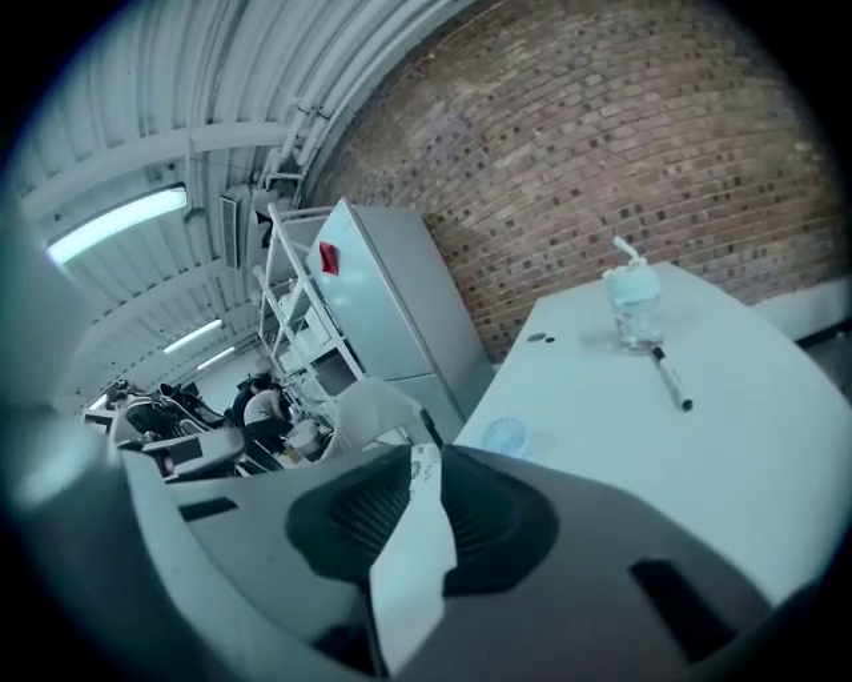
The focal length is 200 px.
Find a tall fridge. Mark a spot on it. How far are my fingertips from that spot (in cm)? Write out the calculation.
Where the fingertips would meet: pixel (415, 440), depth ≈ 10.7 cm
Tall fridge: pixel (392, 297), depth ≈ 80.9 cm
Forward = object depth - fingertip depth = 80.9 - 10.7 = 70.2 cm
Right of the fingertips ≈ -14.1 cm
Down from the fingertips ≈ -24.9 cm
Distance = √(forward² + right² + down²) = √(70.2² + (-14.1)² + (-24.9)²) = 75.8 cm
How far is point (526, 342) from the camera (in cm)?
56.2
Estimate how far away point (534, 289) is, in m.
1.030
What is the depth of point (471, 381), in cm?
110.8
